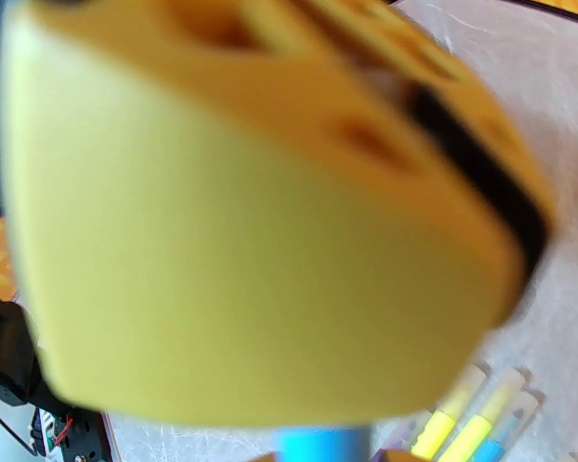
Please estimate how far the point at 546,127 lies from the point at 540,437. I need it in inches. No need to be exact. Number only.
11
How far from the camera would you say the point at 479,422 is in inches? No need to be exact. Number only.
8
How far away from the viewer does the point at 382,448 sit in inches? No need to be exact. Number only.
9
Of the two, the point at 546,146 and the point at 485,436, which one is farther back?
point at 546,146
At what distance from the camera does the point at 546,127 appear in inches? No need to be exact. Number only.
13
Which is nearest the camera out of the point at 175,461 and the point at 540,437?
point at 540,437
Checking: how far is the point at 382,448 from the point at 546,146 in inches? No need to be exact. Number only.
11
